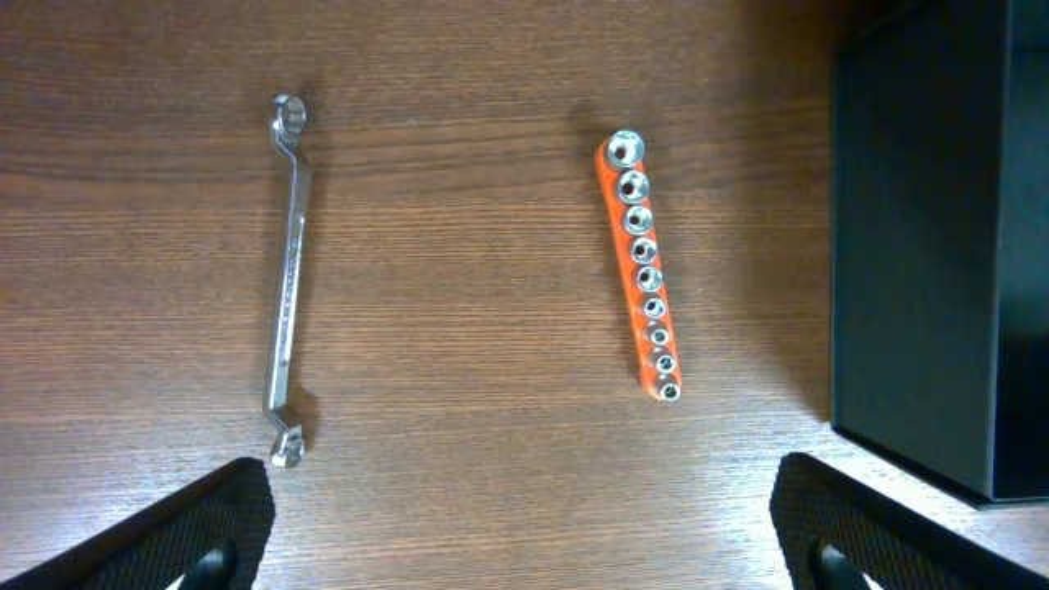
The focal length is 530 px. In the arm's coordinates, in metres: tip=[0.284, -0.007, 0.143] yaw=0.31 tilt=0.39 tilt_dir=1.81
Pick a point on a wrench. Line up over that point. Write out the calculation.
Wrench: pixel (289, 120)
Going straight down, the gripper lands at: (513, 347)
Offset right in the image ≈ -0.099 m
Offset up in the image ≈ 0.099 m
Image right, in the arm's axes = (cos(yaw), sin(yaw)) = (cos(0.31), sin(0.31)) = (0.952, 0.305)
Image up, in the arm's axes = (-sin(yaw), cos(yaw)) = (-0.305, 0.952)
Move = offset right * image right + offset up * image up = -0.099 * (0.952, 0.305) + 0.099 * (-0.305, 0.952) = (-0.124, 0.064) m
Target = tip + move = (0.284, -0.007) + (-0.124, 0.064) = (0.160, 0.057) m
Length of the move = sqrt((-0.124)^2 + 0.064^2) = 0.140 m
Lined up to begin with (within 0.02 m)? 0.140 >= 0.02, so no
